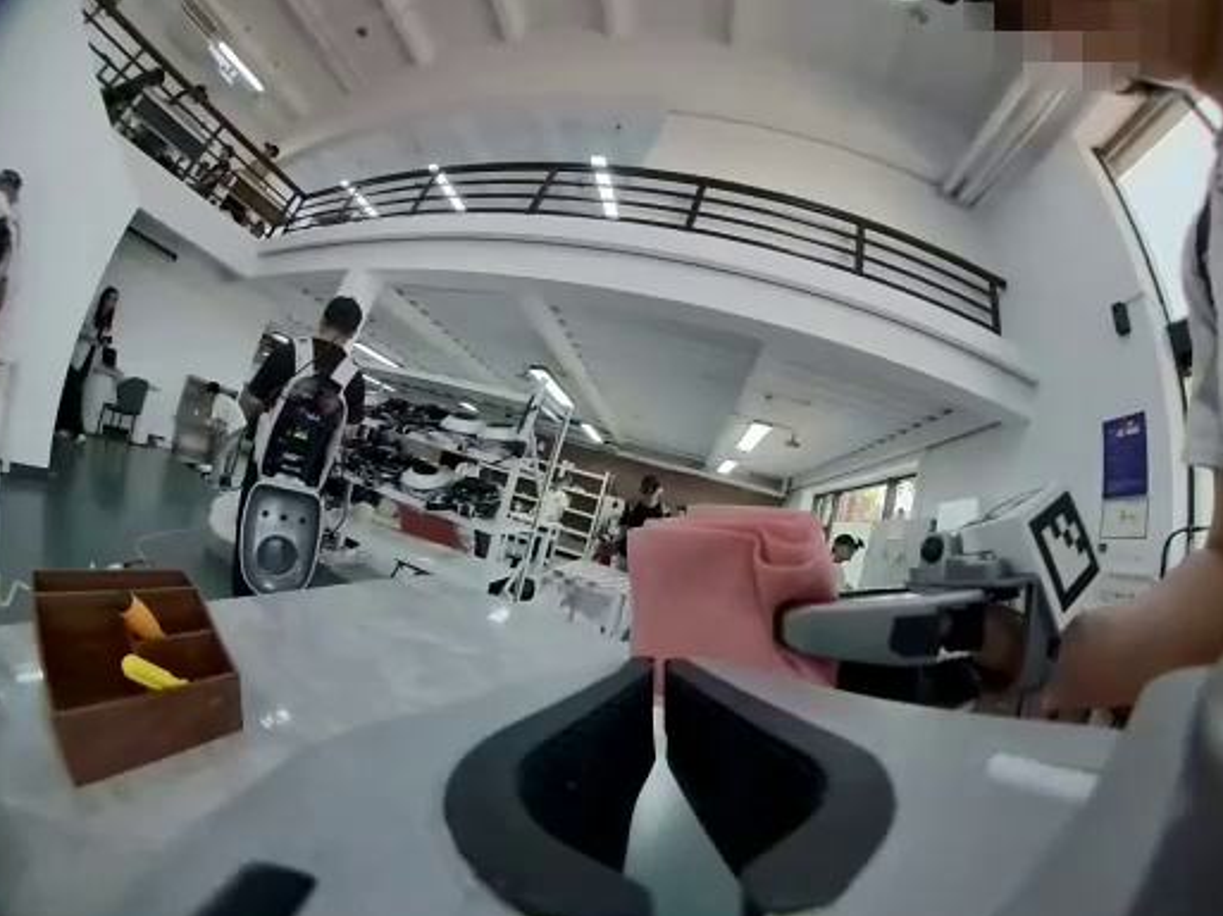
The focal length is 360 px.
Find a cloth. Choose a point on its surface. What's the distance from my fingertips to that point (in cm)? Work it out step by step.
Where the fingertips would meet: at (681, 644), depth: about 11.0 cm
Cloth: at (716, 590), depth: about 17.4 cm
Ahead = object depth - fingertip depth = 17.4 - 11.0 = 6.4 cm
Right of the fingertips: about 2.2 cm
Down from the fingertips: about 0.3 cm
Straight-line distance = sqrt(ahead^2 + right^2 + down^2) = sqrt(6.4^2 + 2.2^2 + 0.3^2) = 6.8 cm
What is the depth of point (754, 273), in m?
2.02
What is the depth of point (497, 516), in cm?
222.0
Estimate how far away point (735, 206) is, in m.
2.42
